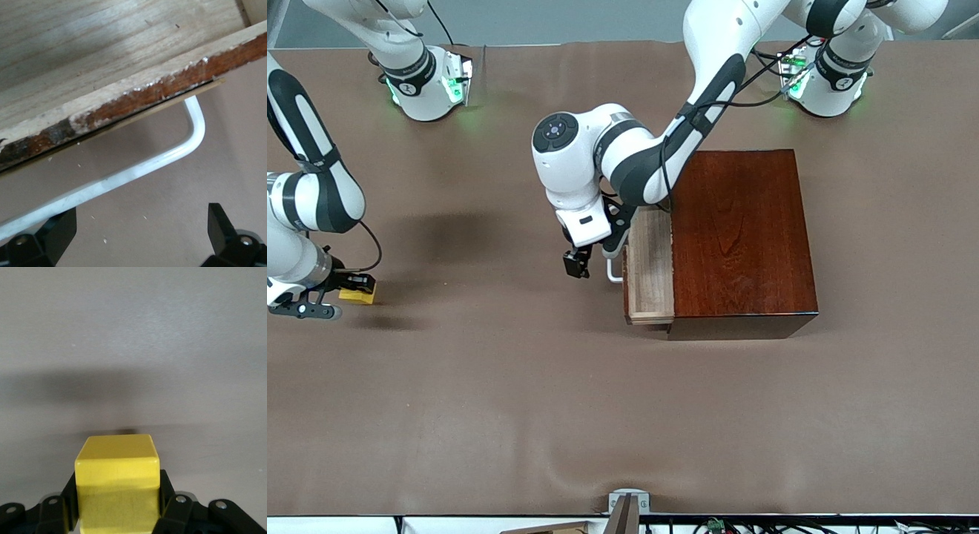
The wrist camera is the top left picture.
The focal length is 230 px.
Left/right offset of the handle at [192, 144] with respect to the end effector?
(A) left: 33 millimetres
(B) right: 33 millimetres
=> B
What is the depth value of the handle at [192, 144]?
(A) 142 millimetres
(B) 67 millimetres
(C) 97 millimetres
=> A
